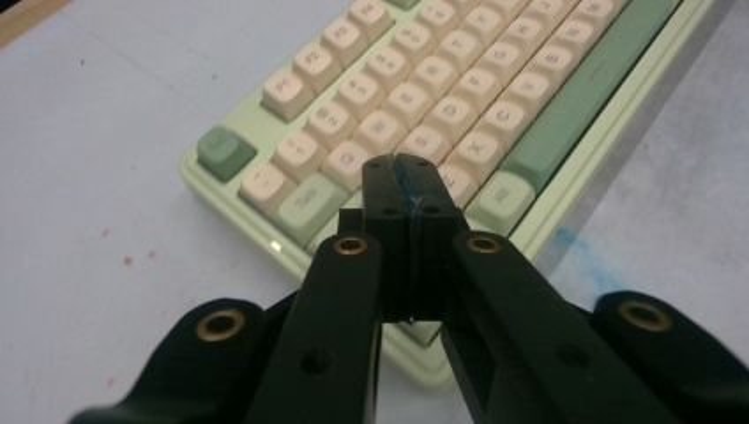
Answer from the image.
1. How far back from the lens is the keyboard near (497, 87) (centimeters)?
About 16.2cm
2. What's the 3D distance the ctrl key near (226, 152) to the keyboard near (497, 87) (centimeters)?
About 11.5cm
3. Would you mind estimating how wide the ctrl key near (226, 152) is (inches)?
About 0.8in
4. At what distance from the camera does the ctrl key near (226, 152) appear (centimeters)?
About 15.5cm
